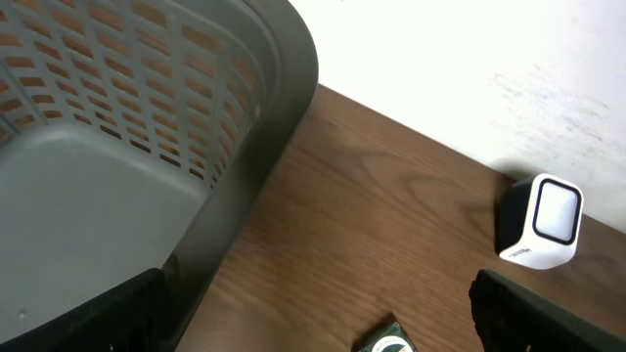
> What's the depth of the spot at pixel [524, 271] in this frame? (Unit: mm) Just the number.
479
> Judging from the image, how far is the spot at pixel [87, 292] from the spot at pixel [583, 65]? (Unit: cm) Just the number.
59.5
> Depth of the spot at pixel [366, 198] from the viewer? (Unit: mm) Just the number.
460
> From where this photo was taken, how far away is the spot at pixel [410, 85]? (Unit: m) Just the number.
0.470
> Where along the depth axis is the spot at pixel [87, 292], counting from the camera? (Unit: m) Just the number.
0.319
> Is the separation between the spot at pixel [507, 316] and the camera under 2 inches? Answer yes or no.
no
